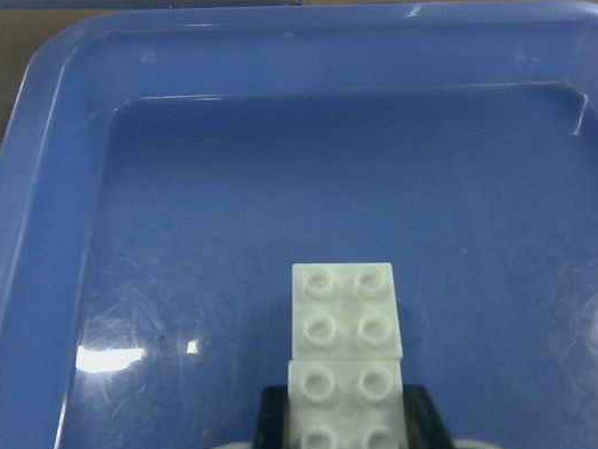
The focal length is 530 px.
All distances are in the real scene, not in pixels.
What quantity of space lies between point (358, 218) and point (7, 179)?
124 millimetres

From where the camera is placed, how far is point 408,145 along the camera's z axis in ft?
0.74

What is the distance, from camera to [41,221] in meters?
0.18

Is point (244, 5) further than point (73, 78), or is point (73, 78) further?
point (244, 5)

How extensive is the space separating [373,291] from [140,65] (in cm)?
14.5

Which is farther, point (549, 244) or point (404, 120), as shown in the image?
point (404, 120)

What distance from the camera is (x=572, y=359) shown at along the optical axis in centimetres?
17.2

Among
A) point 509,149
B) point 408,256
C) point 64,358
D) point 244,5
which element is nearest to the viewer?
point 64,358

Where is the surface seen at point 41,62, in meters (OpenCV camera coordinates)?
(-0.101, -0.064, 0.209)

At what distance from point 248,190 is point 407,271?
0.07 meters

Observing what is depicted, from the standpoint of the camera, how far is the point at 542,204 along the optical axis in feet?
0.68

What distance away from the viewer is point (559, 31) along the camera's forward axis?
234mm

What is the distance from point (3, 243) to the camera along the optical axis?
16.3 centimetres

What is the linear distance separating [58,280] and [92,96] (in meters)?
0.09

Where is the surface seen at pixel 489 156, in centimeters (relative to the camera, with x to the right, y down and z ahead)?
(8.1, -2.9, 22.3)

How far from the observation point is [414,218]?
20.4 cm

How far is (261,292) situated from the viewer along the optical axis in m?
0.18

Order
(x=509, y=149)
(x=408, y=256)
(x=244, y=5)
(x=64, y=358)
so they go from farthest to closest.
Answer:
1. (x=244, y=5)
2. (x=509, y=149)
3. (x=408, y=256)
4. (x=64, y=358)

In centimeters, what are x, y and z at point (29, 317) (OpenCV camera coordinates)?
(-8.2, 2.8, 16.2)

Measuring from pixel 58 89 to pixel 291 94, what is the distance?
0.10 m

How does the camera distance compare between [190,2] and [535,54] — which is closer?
[535,54]

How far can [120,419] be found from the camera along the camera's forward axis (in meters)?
0.16

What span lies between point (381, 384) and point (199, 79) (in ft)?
0.52
